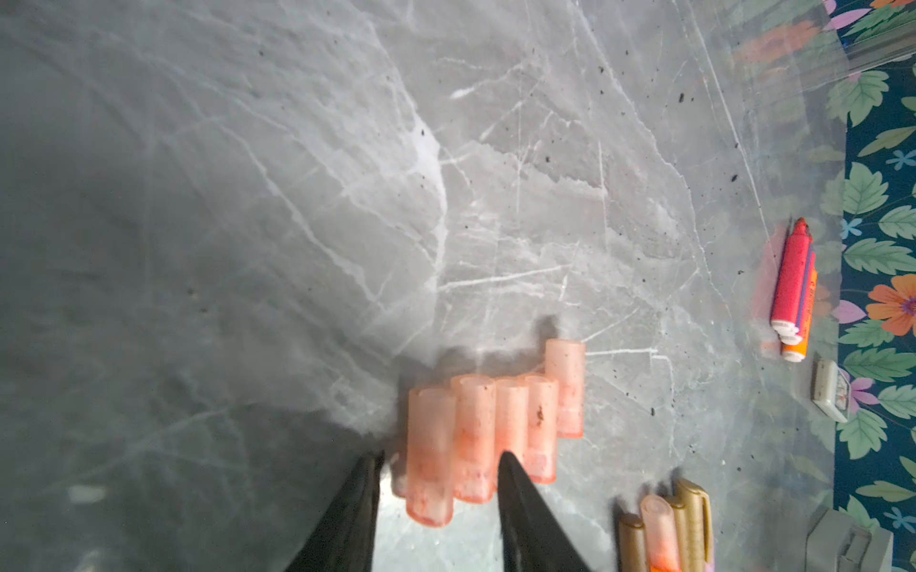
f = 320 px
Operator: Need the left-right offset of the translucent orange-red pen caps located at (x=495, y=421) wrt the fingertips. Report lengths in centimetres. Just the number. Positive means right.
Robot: 1.8
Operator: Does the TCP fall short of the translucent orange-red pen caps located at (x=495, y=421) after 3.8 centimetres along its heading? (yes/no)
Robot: no
